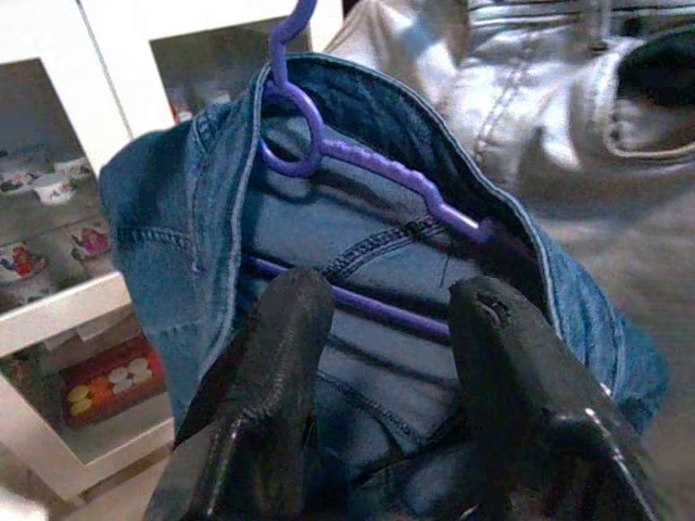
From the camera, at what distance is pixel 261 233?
0.201 metres

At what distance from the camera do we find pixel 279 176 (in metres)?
0.197

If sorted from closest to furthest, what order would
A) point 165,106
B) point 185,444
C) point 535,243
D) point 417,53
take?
point 185,444, point 535,243, point 417,53, point 165,106

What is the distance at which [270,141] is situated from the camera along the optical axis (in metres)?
0.198

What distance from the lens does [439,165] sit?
0.568ft

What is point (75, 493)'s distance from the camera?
78.6 centimetres

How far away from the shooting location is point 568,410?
0.060 meters

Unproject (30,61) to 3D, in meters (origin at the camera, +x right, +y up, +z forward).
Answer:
(-0.359, 0.224, 0.495)

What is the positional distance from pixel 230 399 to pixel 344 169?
5.46 inches

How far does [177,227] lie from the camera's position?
0.219m

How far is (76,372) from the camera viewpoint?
861mm

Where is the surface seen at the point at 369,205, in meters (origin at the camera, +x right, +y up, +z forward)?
(0.008, 0.023, 0.187)

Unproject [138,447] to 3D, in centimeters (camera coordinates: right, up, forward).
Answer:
(-39.8, -35.0, 82.5)

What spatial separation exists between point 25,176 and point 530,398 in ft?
2.593

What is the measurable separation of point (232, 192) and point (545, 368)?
0.147 meters

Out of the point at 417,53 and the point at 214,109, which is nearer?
the point at 214,109

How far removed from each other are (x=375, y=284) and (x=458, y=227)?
0.041 m

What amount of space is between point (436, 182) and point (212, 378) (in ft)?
0.430

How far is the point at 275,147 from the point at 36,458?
2.613 feet

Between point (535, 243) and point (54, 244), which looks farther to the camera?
point (54, 244)

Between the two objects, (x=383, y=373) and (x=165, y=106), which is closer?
(x=383, y=373)

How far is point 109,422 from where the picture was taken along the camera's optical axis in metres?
0.848

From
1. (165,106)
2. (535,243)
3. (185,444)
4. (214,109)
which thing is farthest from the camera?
(165,106)
